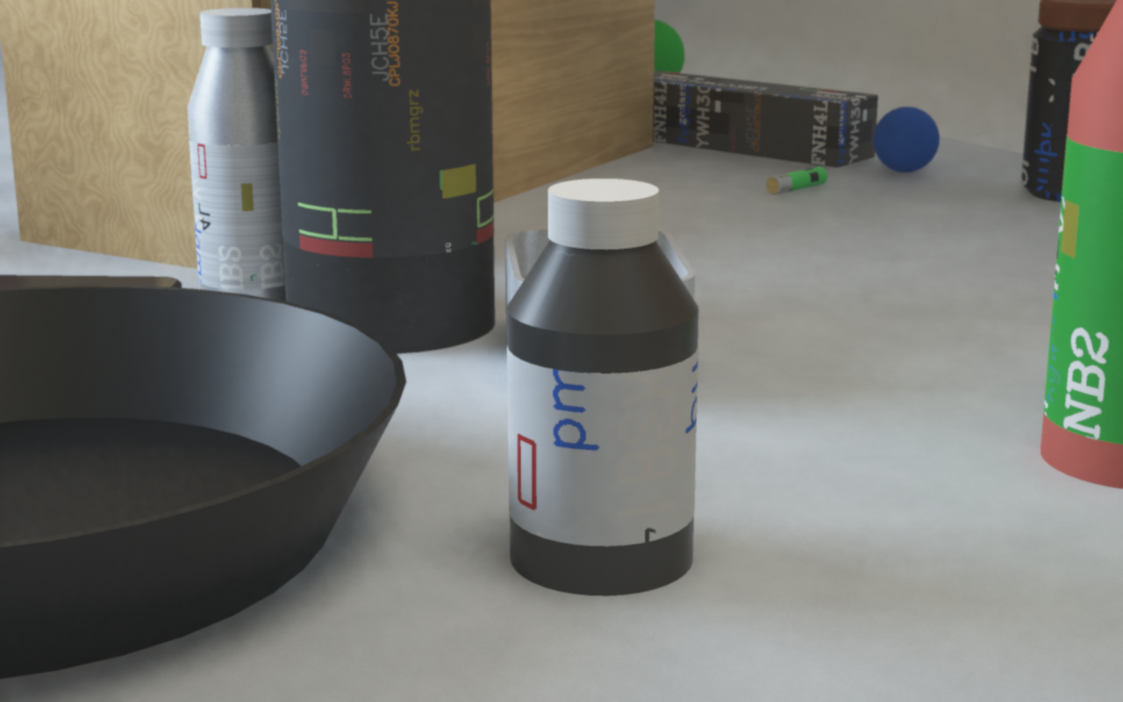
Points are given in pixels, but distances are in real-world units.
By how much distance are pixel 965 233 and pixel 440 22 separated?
1.150 feet

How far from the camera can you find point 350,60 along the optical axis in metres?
0.65

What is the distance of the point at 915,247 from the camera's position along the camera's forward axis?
2.806 feet

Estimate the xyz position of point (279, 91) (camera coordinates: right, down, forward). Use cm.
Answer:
(-11.2, -10.3, 67.9)

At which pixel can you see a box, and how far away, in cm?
[764,118], 108.1 cm

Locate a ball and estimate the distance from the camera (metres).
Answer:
(906, 139), 1.017 metres

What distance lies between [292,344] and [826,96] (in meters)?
0.57

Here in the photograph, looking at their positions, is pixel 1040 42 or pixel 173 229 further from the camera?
pixel 1040 42

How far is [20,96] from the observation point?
0.85 m

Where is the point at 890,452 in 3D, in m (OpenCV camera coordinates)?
(0.112, 0.034, 0.577)

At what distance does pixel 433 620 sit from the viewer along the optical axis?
45.5 cm

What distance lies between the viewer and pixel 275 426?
574 millimetres

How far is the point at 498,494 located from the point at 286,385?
0.288 ft

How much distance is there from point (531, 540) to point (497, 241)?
411 mm

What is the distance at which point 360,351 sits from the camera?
1.809 feet

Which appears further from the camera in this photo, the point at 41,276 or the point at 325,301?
the point at 41,276

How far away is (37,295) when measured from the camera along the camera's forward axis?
60.8 centimetres

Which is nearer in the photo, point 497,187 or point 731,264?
point 731,264

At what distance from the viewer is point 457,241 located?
0.68 m
